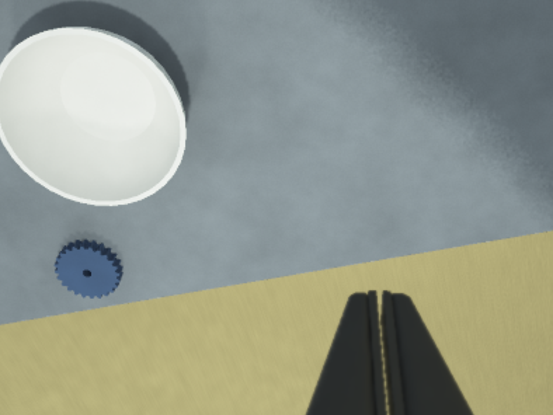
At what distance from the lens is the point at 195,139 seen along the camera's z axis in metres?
0.431

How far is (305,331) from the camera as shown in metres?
1.447

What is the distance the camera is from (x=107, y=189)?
0.421m

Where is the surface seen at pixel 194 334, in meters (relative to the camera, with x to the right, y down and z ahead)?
(-0.171, 0.266, 1.479)

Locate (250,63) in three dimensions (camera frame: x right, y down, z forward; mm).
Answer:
(-15, -82, 402)

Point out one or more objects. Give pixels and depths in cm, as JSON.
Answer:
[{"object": "gear", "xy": [89, 268], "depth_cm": 48.1}, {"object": "bowl", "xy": [89, 115], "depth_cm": 42.5}]

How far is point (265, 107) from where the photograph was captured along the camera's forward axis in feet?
1.362

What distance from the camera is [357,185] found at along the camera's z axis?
0.437 m

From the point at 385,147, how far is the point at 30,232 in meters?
0.244

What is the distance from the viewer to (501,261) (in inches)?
51.59

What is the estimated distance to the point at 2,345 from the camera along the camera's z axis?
154.4cm

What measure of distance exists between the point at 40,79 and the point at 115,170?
67 millimetres

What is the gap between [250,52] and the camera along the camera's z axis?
39.8 cm
